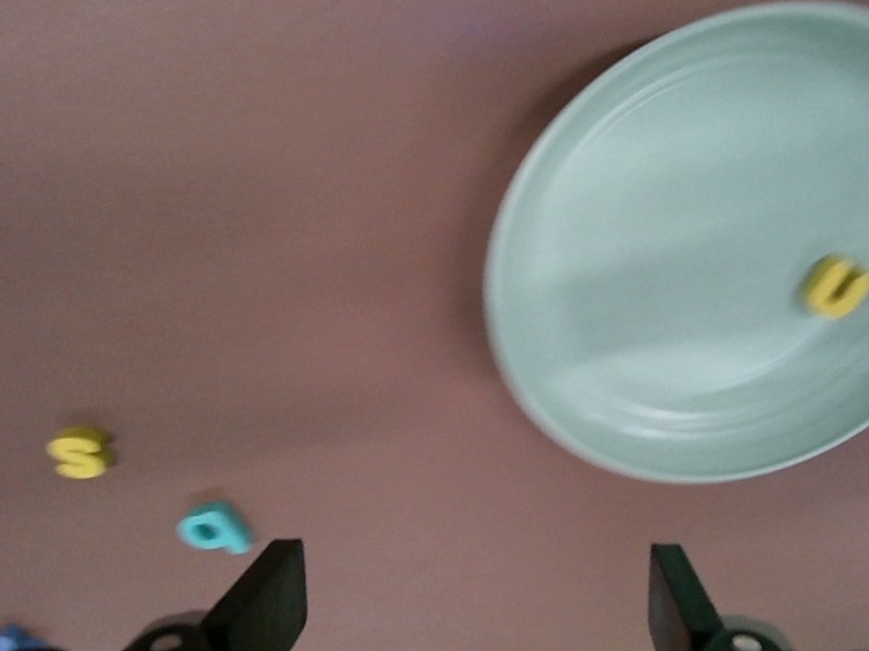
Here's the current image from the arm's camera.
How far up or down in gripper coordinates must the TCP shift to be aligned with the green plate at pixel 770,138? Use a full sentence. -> The up/down move of the end effector in its own frame that lines it up with the green plate at pixel 770,138 is 4.9 inches up.
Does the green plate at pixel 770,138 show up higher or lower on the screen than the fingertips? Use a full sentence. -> In the image, the green plate at pixel 770,138 appears higher than the fingertips.
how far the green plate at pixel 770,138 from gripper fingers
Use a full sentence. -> Measured from the fingertips, the green plate at pixel 770,138 is 7.3 inches away.
